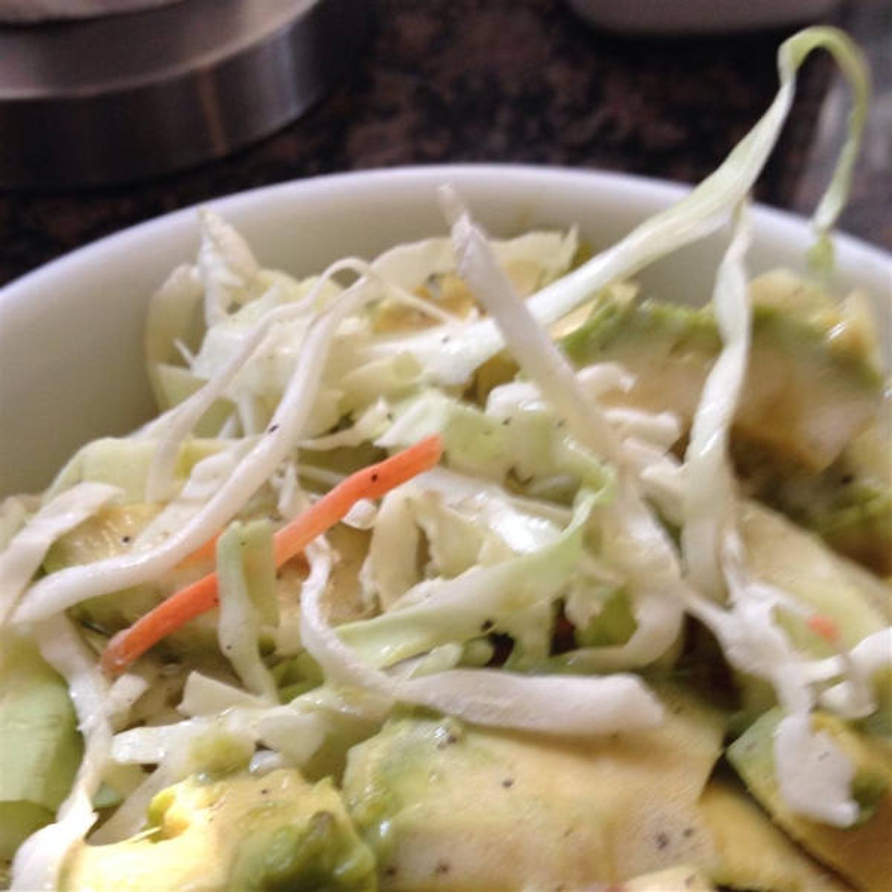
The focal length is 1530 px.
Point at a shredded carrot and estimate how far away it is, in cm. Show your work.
Position in the image: (281, 550)
Opposite edges: (103, 663), (442, 440)
Apparent size = √((442 - 103)² + (663 - 440)²) = 406 px
True size ≈ 4.4 cm
Depth = focal length × true size / apparent size = 1530 × 4.4 / 406 = 16.6 cm
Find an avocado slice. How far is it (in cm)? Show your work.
Position in the image: (534, 802)
Opposite edges: (350, 810), (700, 790)
Apparent size = √((700 - 350)² + (810 - 790)²) = 351 px
True size ≈ 3.3 cm
Depth = focal length × true size / apparent size = 1530 × 3.3 / 351 = 14.4 cm
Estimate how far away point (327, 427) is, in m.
0.182
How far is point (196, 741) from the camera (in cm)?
15.3
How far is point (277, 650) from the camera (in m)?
0.165
